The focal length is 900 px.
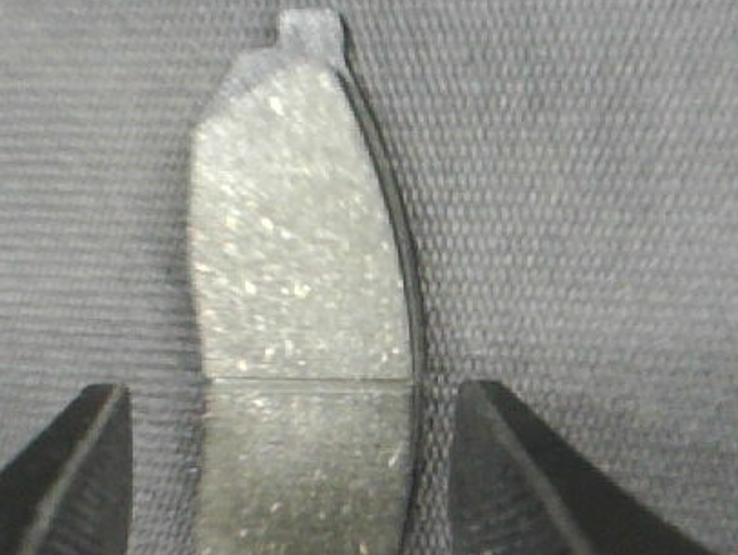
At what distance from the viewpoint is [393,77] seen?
150 mm

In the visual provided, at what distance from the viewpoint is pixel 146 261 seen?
16.1 centimetres

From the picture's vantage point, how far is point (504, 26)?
0.486 ft

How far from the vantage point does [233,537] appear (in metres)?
0.15

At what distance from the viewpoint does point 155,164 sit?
15.8 cm

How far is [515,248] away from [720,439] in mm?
45

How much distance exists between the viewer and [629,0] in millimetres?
146

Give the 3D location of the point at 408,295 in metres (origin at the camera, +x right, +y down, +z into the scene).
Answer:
(0.006, 0.003, 0.141)

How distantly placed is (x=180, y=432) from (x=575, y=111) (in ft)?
0.29

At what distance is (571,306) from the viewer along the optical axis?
153 millimetres

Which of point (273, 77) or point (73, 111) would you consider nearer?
point (273, 77)

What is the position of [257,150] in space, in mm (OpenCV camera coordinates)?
(-17, -20, 139)

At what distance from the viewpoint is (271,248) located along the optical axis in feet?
0.46

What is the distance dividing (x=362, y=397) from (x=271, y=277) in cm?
2.3

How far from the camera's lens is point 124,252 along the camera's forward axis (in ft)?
0.53

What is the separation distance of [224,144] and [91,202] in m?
0.04

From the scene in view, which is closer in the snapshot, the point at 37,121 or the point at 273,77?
the point at 273,77

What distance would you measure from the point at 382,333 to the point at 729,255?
58 mm

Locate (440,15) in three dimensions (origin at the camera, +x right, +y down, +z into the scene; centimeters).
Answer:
(1.2, -4.4, 14.9)

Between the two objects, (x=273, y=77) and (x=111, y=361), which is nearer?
(x=273, y=77)

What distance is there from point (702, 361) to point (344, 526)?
64 millimetres
